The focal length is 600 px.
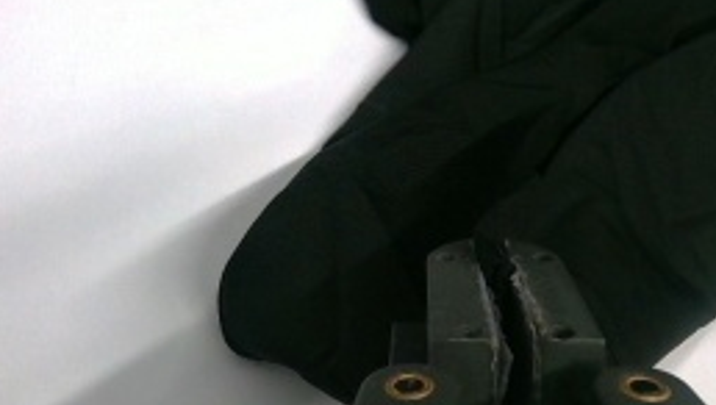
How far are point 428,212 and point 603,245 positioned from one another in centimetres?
5.6

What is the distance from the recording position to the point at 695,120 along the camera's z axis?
7.64 inches

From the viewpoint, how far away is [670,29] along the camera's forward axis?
21.9 cm

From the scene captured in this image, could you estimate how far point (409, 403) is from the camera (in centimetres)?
6.8

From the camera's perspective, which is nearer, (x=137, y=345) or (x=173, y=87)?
(x=137, y=345)

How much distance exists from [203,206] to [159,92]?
1.63 inches

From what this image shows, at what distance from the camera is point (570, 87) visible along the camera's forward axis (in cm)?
22.3

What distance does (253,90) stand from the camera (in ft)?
0.677

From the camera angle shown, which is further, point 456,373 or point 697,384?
point 697,384

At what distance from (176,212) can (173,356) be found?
0.041 metres

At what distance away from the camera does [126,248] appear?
0.164m

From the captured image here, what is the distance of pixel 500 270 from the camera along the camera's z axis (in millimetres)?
115

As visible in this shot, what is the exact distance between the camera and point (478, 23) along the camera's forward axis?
9.48 inches

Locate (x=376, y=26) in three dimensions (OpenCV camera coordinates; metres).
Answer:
(0.008, -0.068, 0.243)

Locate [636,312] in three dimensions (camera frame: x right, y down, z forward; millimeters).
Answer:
(89, 35, 180)

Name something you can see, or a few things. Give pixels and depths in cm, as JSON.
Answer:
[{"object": "black cloth", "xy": [623, 128], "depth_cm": 19.6}]

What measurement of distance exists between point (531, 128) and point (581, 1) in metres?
0.081

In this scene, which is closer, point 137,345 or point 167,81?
point 137,345
